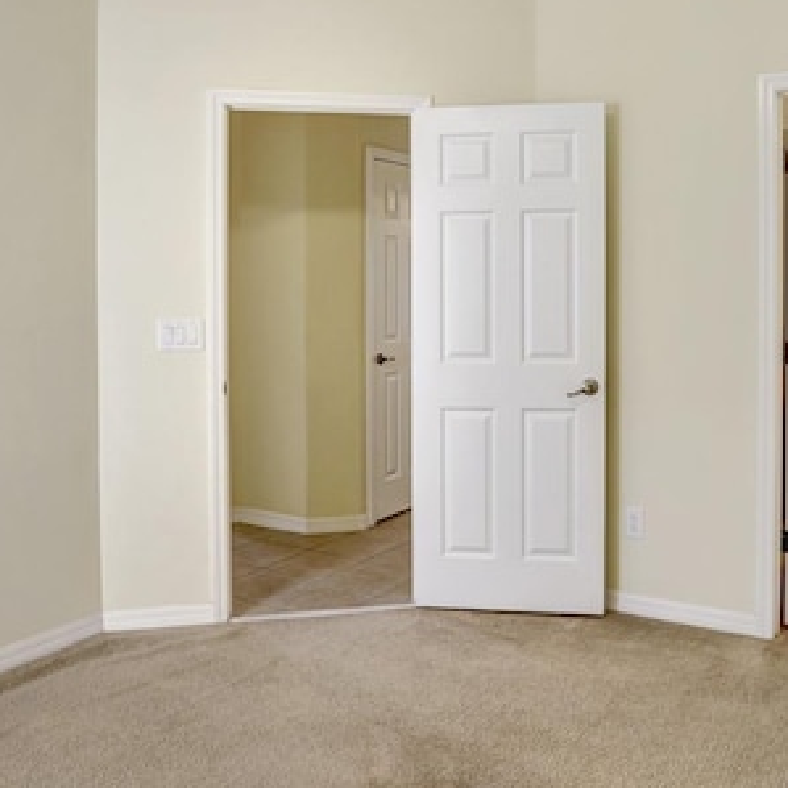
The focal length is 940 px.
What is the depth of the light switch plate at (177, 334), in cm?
370.5
